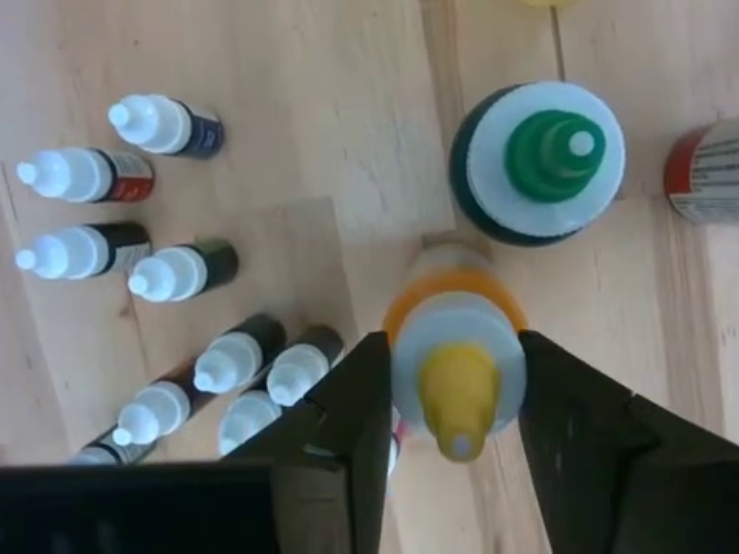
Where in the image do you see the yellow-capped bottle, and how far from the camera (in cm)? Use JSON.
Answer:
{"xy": [456, 362], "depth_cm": 8.9}

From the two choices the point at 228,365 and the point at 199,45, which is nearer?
the point at 228,365

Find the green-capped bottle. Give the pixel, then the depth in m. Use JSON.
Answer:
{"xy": [541, 160], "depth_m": 0.079}

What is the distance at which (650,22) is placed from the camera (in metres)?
0.16

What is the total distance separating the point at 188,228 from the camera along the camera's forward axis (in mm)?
201

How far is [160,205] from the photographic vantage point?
7.92 inches

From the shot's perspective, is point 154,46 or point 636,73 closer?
point 636,73

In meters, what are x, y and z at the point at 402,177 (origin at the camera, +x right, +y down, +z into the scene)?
(0.013, -0.036, 0.183)

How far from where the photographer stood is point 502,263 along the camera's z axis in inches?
7.14

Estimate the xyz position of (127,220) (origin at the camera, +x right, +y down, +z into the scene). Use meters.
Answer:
(-0.094, -0.022, 0.204)

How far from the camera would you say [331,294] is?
19.5cm

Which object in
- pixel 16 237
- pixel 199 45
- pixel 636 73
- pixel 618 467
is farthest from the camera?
pixel 16 237

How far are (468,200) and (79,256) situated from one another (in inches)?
5.29

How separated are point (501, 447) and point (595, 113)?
0.15m

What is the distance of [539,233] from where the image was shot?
87mm

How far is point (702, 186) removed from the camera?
0.455ft

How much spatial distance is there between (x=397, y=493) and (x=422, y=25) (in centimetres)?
17.8

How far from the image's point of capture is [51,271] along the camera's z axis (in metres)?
0.17

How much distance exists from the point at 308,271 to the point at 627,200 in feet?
0.39
